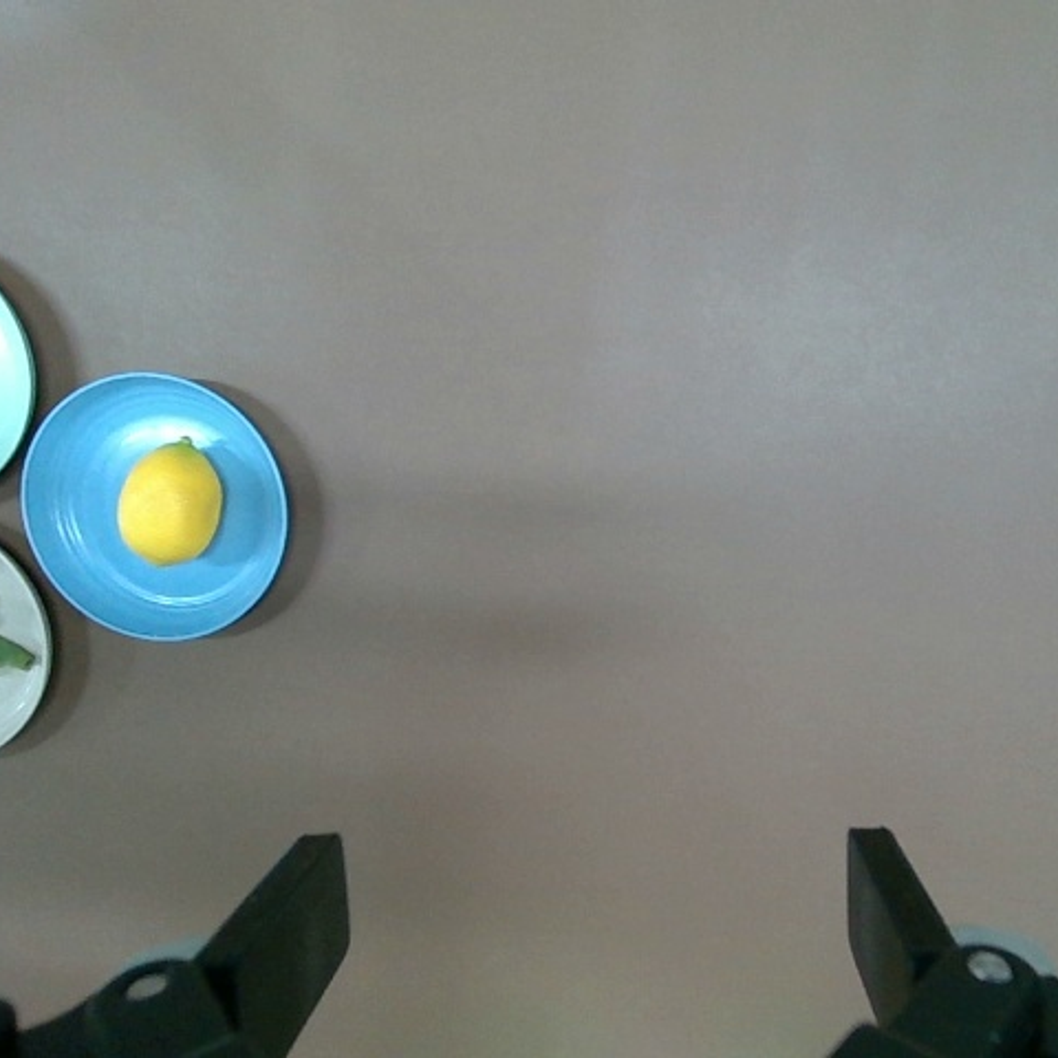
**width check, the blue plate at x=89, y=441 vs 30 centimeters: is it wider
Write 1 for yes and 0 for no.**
0

